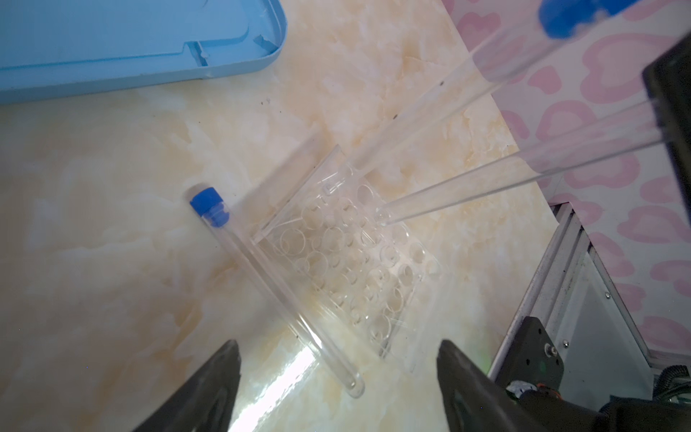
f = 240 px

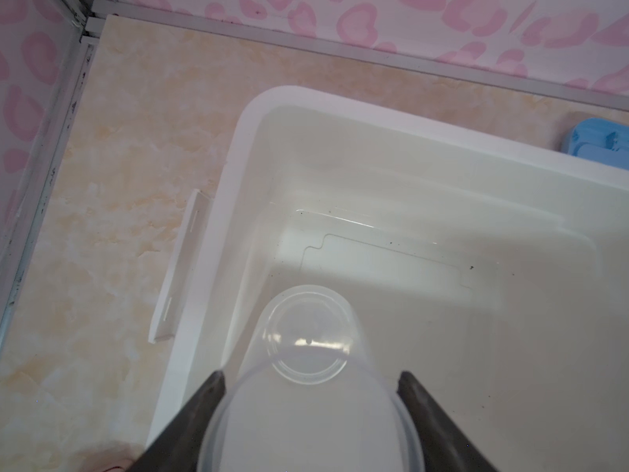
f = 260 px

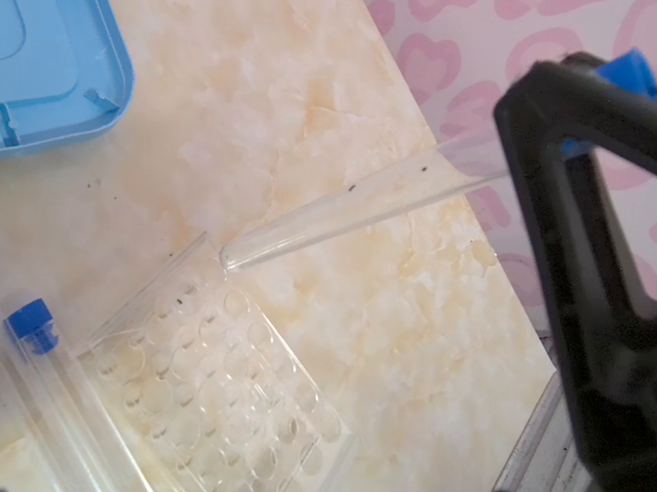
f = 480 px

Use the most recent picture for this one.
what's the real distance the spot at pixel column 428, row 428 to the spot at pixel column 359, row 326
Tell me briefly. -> Somewhere around 83 millimeters.
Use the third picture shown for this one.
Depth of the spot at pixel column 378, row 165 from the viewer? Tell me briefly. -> Roughly 387 millimeters.
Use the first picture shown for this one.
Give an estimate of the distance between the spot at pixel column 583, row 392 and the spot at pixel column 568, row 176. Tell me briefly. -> Roughly 272 millimeters in a straight line.
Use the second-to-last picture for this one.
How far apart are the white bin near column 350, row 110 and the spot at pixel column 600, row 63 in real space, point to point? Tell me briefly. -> The distance is about 434 millimeters.
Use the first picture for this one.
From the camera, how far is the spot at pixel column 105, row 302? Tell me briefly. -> Roughly 122 millimeters from the viewpoint.
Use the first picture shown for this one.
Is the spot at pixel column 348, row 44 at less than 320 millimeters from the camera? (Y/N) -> Y
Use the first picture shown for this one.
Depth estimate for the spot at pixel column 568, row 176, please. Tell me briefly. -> Roughly 369 millimeters.
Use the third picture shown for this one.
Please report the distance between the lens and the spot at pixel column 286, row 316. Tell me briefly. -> That's 288 millimeters.
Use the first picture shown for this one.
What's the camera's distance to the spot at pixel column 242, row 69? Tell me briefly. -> 172 millimeters, roughly.
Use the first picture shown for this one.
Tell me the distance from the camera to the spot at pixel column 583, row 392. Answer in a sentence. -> The camera is 288 millimeters from the spot at pixel column 583, row 392.
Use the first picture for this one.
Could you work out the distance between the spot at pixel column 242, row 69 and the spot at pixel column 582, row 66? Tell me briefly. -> Somewhere around 409 millimeters.
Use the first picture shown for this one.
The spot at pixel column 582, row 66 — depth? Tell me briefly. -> It's roughly 305 millimeters from the lens.
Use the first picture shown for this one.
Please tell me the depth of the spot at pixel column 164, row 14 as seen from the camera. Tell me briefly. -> Roughly 156 millimeters from the viewpoint.
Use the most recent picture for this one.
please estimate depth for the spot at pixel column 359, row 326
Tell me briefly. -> About 327 millimeters from the camera.
